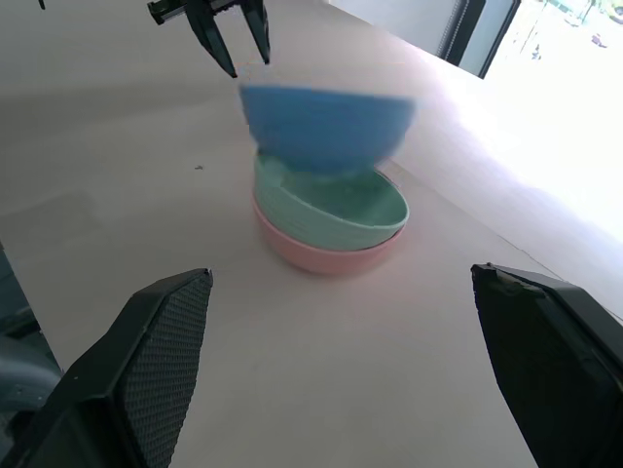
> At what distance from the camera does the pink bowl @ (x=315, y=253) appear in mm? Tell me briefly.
Estimated at 300 mm.
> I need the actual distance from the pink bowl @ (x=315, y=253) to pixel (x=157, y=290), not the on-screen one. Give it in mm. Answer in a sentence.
That's roughly 225 mm.
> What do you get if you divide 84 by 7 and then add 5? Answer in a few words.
17
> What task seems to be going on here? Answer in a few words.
Stacking or unstacking bowls
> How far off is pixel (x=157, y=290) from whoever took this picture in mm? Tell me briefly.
About 79 mm from the camera.
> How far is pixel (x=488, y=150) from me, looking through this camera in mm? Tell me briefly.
About 524 mm.
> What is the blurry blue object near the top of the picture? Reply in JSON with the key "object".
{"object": "bowl"}
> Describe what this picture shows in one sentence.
A blue bowl is above a green bowl that sits tilted in a pink bowl on a pale surface, with dark gripper fingers at the lower edges and another gripper at the top.
